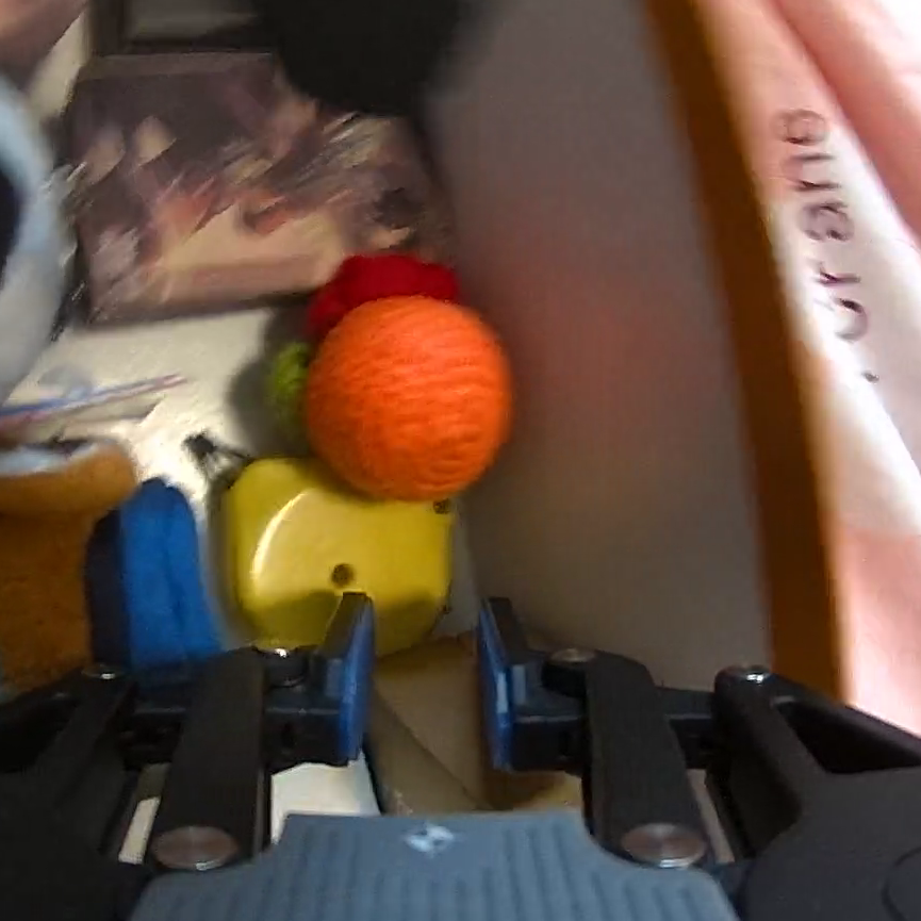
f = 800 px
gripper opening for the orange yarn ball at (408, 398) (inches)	2.0
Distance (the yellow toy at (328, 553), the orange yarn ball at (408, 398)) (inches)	1.9
